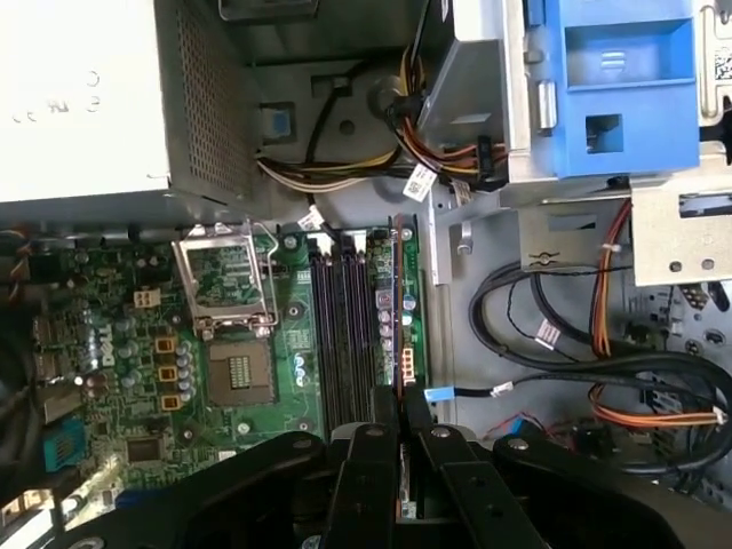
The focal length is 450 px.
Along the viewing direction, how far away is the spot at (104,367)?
28.8 cm

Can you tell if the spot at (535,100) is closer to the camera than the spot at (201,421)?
yes

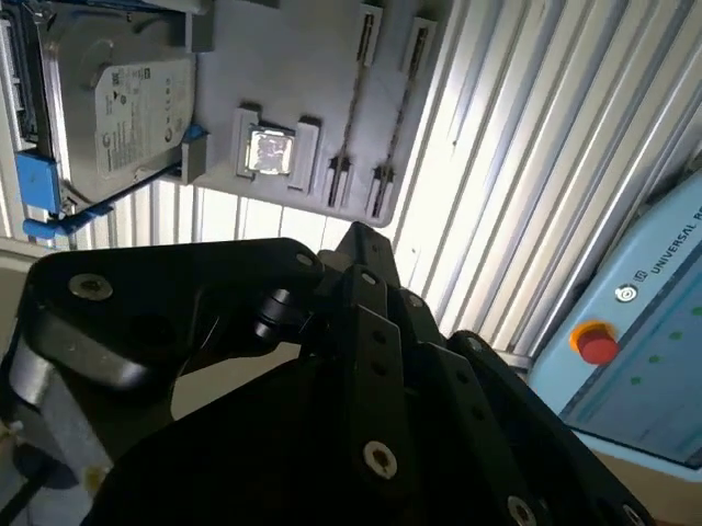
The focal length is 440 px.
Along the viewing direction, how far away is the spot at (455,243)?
37.9 cm

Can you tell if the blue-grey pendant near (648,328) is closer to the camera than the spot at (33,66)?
no

